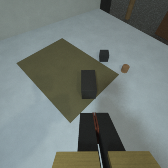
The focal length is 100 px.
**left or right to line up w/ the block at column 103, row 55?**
Right.

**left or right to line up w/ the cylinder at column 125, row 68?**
Right.

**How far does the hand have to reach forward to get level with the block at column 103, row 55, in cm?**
34 cm.

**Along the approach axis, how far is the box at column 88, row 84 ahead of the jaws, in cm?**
21 cm.

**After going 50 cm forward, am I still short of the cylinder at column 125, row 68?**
No.

